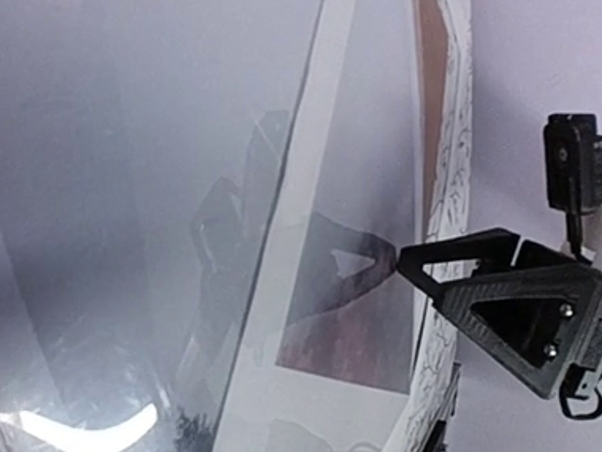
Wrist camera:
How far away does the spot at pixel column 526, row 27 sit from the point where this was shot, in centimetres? 55.0 cm.
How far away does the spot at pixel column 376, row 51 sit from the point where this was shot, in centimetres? 24.7 cm.
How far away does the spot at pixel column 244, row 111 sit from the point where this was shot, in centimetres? 14.9 cm.
